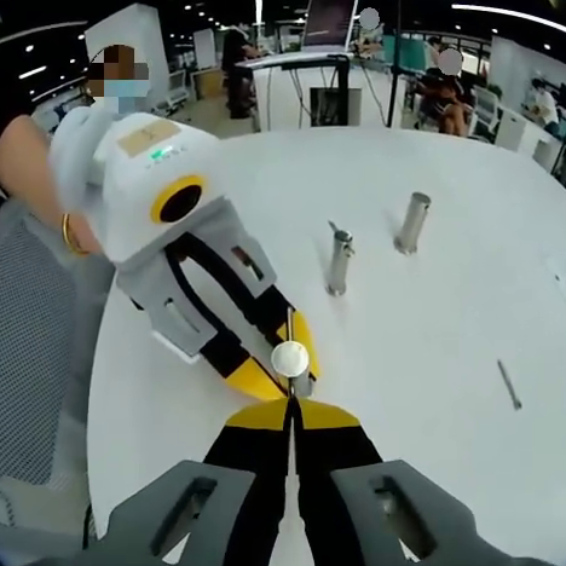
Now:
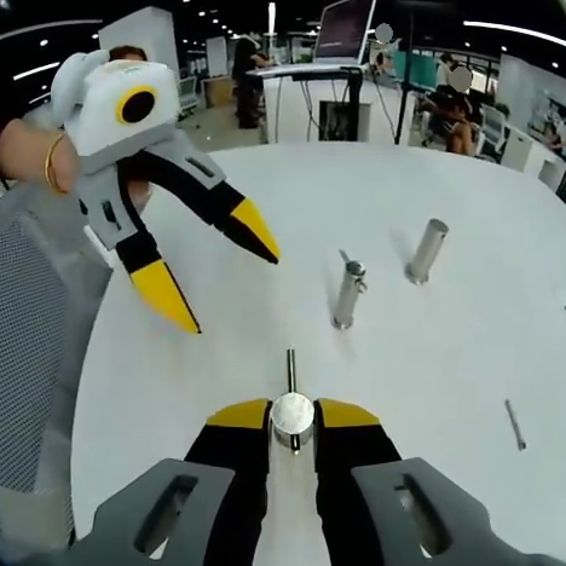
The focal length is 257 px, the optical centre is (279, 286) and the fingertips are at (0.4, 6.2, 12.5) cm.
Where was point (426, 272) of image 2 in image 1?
[414, 243]
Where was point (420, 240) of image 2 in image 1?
[406, 212]
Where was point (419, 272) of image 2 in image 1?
[407, 243]
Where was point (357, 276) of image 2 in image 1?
[345, 242]
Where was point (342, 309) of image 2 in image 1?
[334, 275]
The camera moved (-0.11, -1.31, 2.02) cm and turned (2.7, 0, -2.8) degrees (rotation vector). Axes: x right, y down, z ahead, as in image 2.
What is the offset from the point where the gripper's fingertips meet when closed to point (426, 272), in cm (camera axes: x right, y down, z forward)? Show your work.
Match in image 1: (414, 243)
Lens distortion: too large to triangulate
Depth: about 21.6 cm
Right of the camera: about 13.9 cm
Down from the camera: about -1.4 cm
From the fingertips = (right, down, depth) - fingertips = (13.9, -1.4, 21.6) - (0.4, 6.2, 12.5) = (13.5, -7.6, 9.1) cm
Between the fingers? no
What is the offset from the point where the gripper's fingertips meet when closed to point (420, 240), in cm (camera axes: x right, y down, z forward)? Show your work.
Match in image 1: (406, 212)
Lens distortion: too large to triangulate
Depth: about 20.5 cm
Right of the camera: about 12.7 cm
Down from the camera: about -4.2 cm
From the fingertips = (right, down, depth) - fingertips = (12.7, -4.2, 20.5) - (0.4, 6.2, 12.5) = (12.3, -10.4, 8.0) cm
Between the fingers? no
